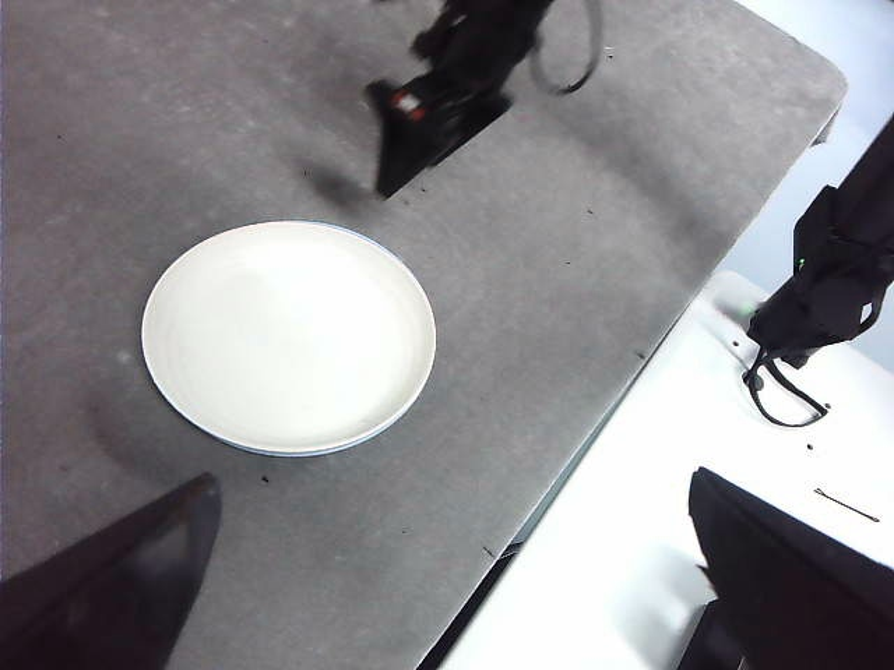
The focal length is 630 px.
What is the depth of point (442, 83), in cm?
47.3
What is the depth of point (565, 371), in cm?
51.8
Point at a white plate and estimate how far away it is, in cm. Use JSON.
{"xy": [289, 328], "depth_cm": 48.2}
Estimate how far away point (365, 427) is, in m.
0.45
